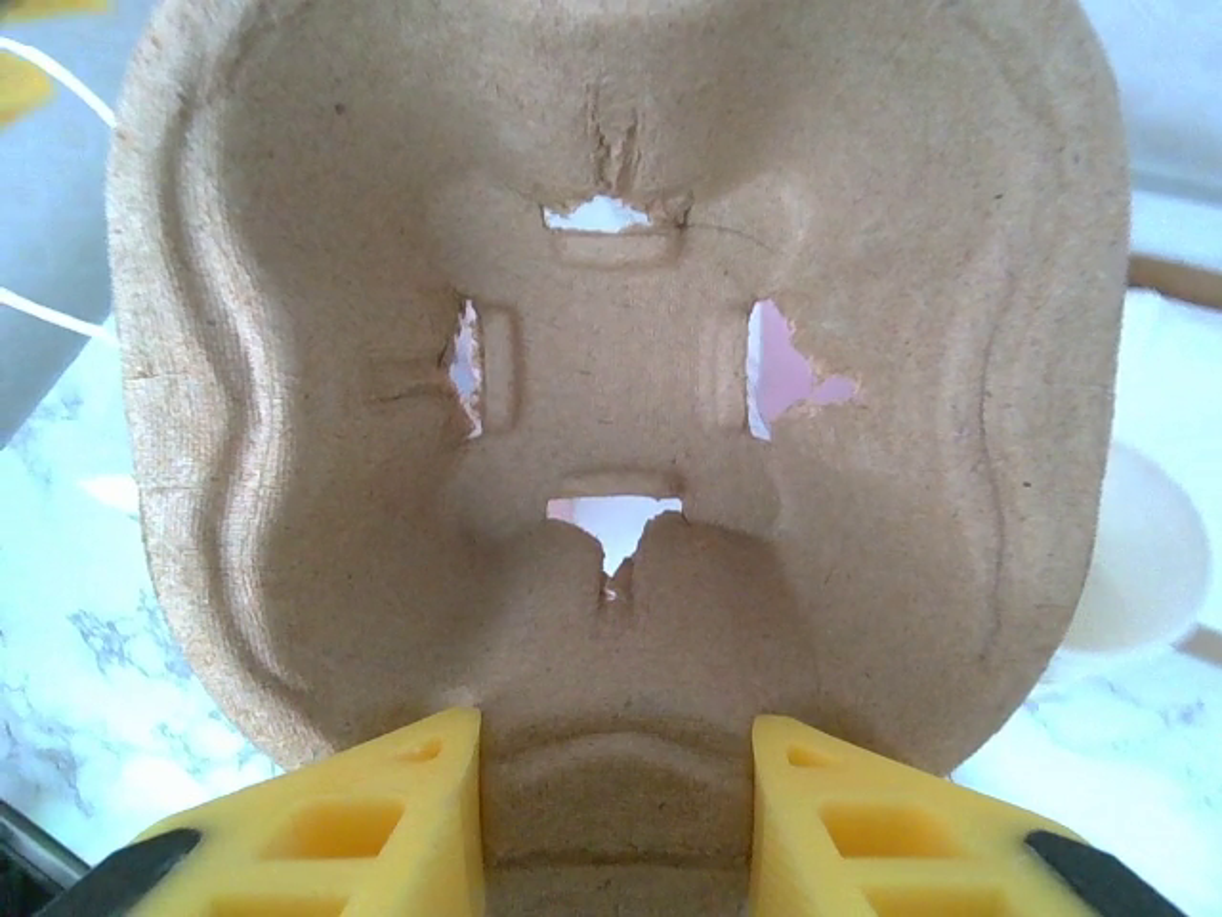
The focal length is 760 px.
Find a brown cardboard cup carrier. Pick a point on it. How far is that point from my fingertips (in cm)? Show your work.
Where the fingertips would meet: at (614, 750), depth ~ 9.3 cm
Brown cardboard cup carrier: at (898, 170), depth ~ 8.5 cm
Ahead = object depth - fingertip depth = 8.5 - 9.3 = -0.8 cm
Right of the fingertips ~ 3.2 cm
Down from the fingertips ~ -6.9 cm
Straight-line distance = sqrt(ahead**2 + right**2 + down**2) = sqrt((-0.8)**2 + 3.2**2 + (-6.9)**2) = 7.6 cm
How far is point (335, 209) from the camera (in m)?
0.087
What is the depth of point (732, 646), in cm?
9.2
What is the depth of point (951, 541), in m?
0.085
